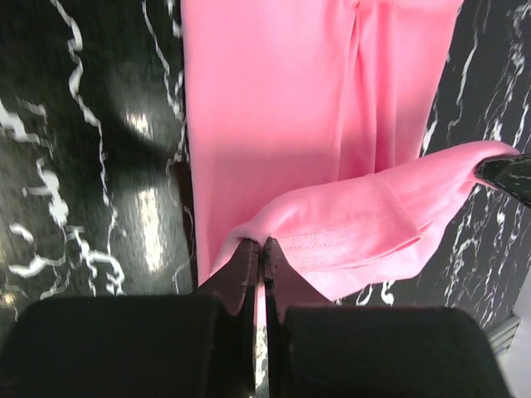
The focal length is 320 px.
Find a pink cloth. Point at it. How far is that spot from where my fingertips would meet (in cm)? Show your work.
Where the fingertips would meet: pixel (262, 244), depth ≈ 14.9 cm
Pink cloth: pixel (310, 93), depth ≈ 21.1 cm
Forward = object depth − fingertip depth = 21.1 − 14.9 = 6.2 cm
Right of the fingertips ≈ 3.1 cm
Down from the fingertips ≈ -9.1 cm
Straight-line distance = √(forward² + right² + down²) = √(6.2² + 3.1² + (-9.1)²) = 11.4 cm
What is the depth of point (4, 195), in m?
0.154
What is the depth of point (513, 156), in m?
0.210
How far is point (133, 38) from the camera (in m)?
0.159
